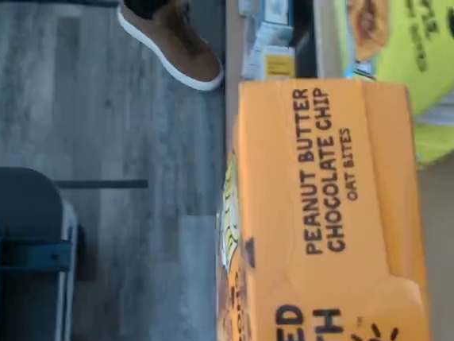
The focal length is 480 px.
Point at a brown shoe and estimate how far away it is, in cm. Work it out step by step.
Location: (185, 55)
Endpoints: (158, 57), (189, 25)
Apparent span = √((189 − 158)² + (57 − 25)²) = 45 px
True span ≈ 10.0 cm
Distance = focal length × true span / apparent span = 480 × 10.0 / 45 = 106.7 cm
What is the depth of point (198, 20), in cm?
118.8
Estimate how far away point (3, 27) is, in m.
1.16
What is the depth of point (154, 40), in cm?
109.5
